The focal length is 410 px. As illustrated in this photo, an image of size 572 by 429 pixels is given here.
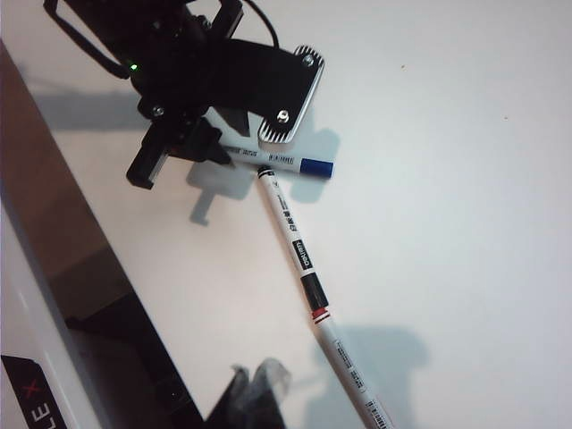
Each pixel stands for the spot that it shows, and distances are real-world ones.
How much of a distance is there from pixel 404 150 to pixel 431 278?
0.129 meters

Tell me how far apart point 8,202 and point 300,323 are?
12.85 inches

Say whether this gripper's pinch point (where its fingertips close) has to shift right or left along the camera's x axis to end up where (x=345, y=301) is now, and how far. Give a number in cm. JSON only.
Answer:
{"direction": "right", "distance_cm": 5.8}

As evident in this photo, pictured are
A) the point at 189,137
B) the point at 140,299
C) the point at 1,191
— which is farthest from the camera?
the point at 1,191

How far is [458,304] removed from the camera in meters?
0.364

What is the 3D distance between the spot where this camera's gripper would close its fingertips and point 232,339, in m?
0.276

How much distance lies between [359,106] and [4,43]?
408mm

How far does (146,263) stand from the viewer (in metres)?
0.380

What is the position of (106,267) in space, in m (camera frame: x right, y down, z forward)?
(-0.546, 0.161, 1.209)

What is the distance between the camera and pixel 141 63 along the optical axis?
0.255m

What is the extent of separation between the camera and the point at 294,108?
25.6 cm

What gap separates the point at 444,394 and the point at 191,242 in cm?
25.9

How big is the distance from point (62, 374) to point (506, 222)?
0.425 metres

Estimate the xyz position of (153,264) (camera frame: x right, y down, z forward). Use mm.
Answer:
(-128, 47, 379)

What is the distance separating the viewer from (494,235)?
382mm

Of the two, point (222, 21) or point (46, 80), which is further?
point (46, 80)

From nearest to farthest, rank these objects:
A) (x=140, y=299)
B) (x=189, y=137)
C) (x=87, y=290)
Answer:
(x=189, y=137) < (x=140, y=299) < (x=87, y=290)

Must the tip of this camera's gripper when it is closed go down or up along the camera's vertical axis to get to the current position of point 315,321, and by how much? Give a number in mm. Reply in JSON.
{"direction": "down", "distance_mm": 57}

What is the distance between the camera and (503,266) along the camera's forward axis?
0.373 m

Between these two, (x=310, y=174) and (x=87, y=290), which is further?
(x=87, y=290)

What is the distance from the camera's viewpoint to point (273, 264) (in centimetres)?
37.8

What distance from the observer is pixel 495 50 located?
44.3 cm

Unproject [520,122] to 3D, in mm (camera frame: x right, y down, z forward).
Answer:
(234, -92, 416)

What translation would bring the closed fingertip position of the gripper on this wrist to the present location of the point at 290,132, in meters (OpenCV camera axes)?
(0.009, -0.088, 0.160)

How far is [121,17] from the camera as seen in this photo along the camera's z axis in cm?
22.9

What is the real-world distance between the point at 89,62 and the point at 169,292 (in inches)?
10.81
